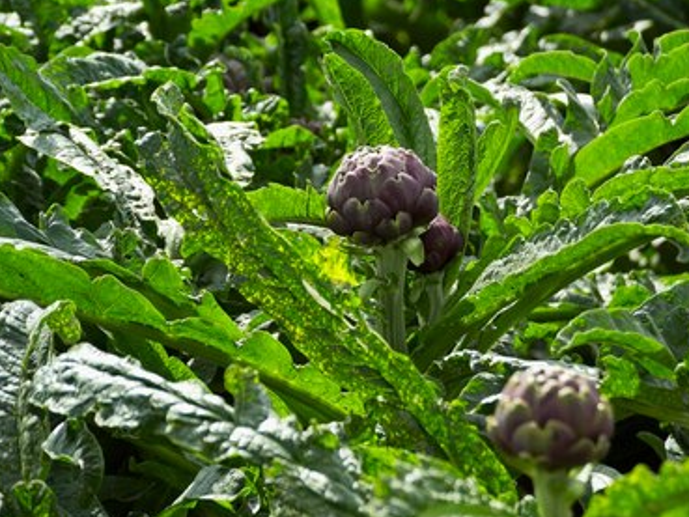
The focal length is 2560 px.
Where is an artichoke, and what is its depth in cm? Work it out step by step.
Position in the image: (551, 419)
Opposite edges: (492, 417), (613, 424)
Size in pixels = sqrt((613 - 492)**2 + (424 - 417)**2) = 121 px
Actual size ~ 8.5 cm
Distance = focal length * actual size / size in pixels = 2560 * 8.5 / 121 = 179.8 cm
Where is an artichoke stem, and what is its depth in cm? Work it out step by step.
Position in the image: (393, 293)
Opposite edges: (389, 245), (398, 351)
Size in pixels = sqrt((398 - 389)**2 + (351 - 245)**2) = 106 px
Actual size ~ 9.0 cm
Distance = focal length * actual size / size in pixels = 2560 * 9.0 / 106 = 217.4 cm
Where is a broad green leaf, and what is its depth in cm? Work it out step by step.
Position in the image: (301, 297)
Opposite edges: (144, 140), (506, 491)
Size in pixels = sqrt((506 - 144)**2 + (491 - 140)**2) = 504 px
Actual size ~ 40.6 cm
Distance = focal length * actual size / size in pixels = 2560 * 40.6 / 504 = 206.2 cm
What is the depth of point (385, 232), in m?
2.10
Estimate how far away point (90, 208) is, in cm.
266.2
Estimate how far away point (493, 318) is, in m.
2.22
